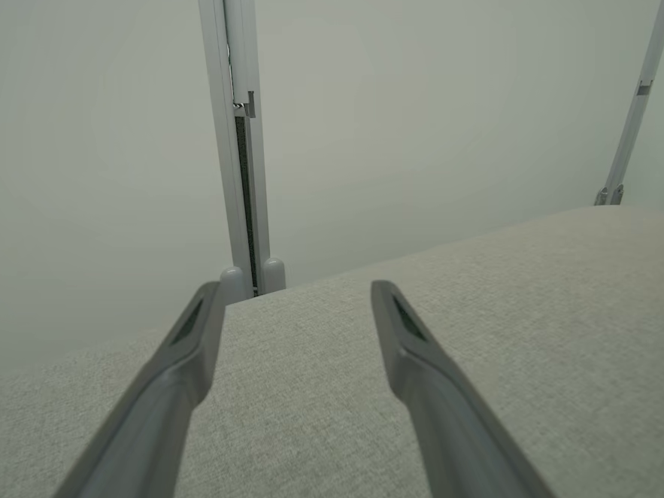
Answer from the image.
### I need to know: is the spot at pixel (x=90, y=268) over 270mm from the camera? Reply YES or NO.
YES

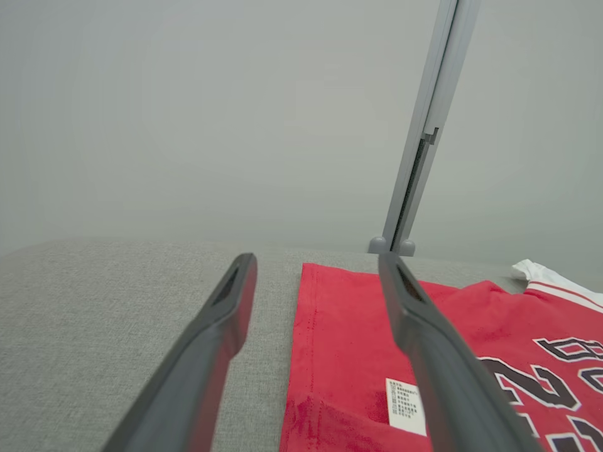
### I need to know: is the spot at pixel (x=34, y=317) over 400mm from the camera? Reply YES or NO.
NO

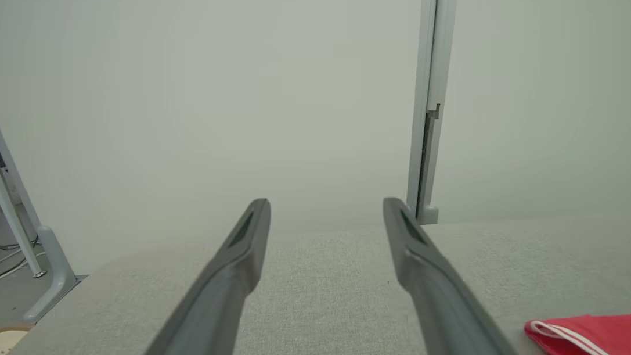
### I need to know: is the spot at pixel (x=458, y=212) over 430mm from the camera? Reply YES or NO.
YES

